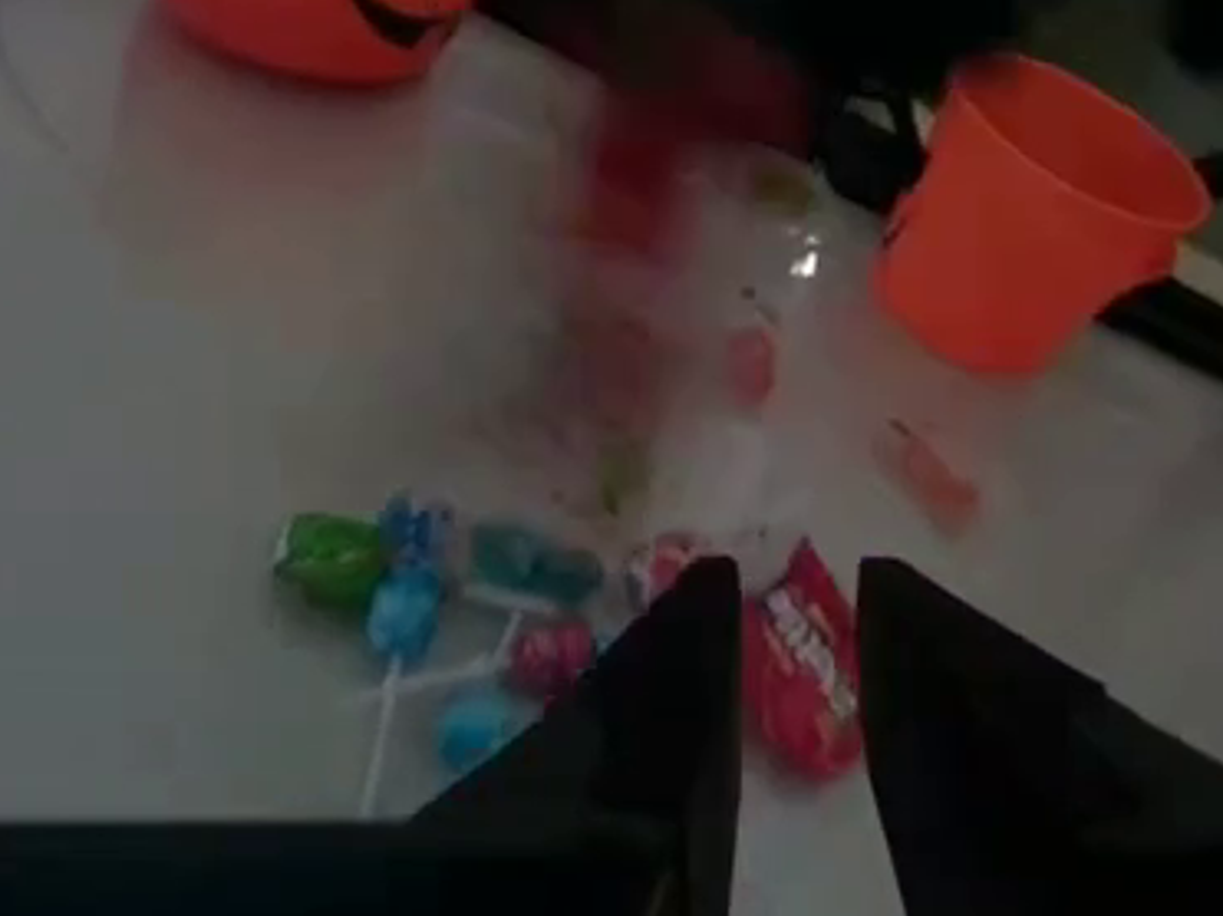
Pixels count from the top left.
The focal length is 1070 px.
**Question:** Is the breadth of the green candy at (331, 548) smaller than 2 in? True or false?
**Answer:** True

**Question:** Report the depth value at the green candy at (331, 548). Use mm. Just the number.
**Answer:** 315

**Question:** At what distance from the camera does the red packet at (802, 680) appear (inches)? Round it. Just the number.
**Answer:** 14

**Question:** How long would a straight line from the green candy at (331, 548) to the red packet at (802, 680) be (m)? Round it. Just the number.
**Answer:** 0.16

